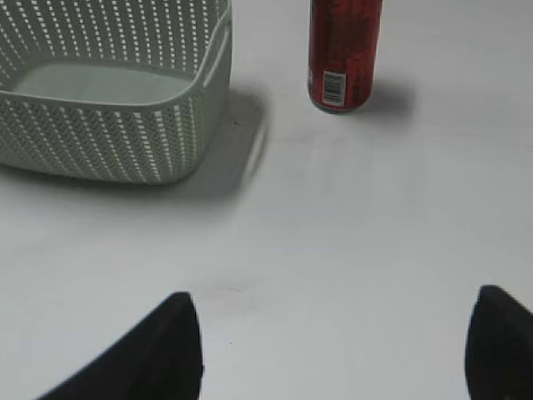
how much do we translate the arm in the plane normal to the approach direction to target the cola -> Jog 0.5 inches to the right and 0.9 inches up.
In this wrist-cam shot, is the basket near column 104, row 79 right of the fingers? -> Nope.
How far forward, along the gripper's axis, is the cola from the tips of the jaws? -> 13.0 inches forward.
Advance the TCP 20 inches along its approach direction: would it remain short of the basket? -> Nope.
